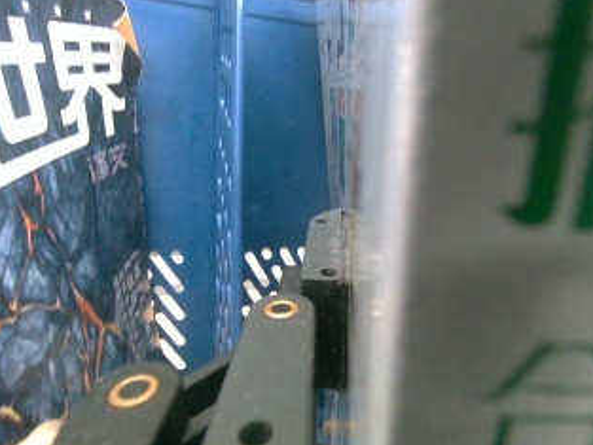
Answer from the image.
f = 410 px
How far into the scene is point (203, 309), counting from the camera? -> 25.3 cm from the camera.
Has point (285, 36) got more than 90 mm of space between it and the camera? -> yep
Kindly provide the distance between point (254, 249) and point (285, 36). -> Best guess: 11.6 cm.
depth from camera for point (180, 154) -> I'd say 21.0 cm.
